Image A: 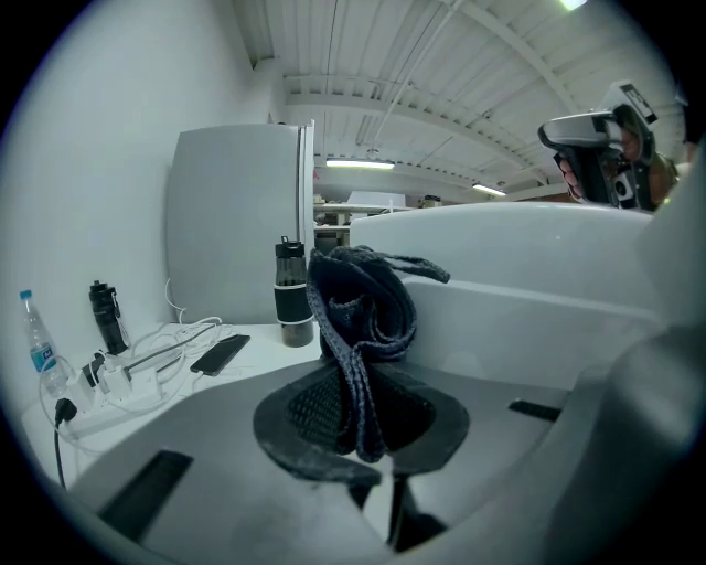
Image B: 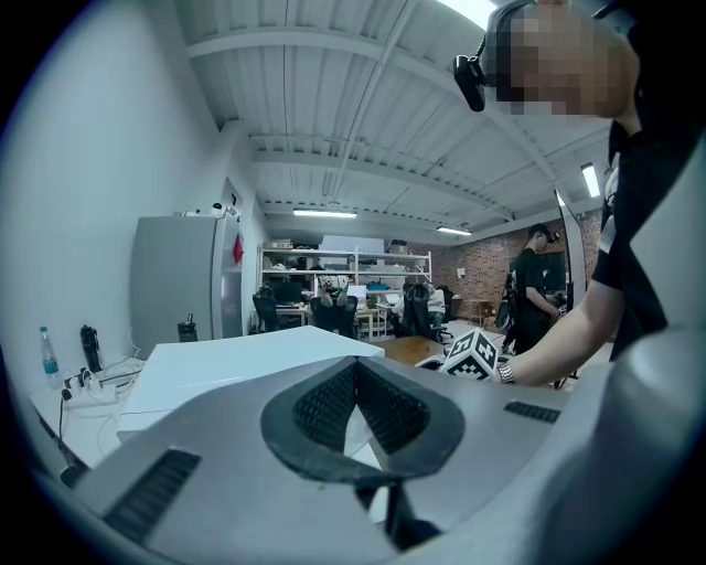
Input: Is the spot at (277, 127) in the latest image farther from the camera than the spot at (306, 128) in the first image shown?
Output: Yes
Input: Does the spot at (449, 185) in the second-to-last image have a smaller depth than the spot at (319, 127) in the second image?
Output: No
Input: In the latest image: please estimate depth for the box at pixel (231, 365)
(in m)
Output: 0.24
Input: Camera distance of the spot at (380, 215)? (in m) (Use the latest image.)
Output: 3.83
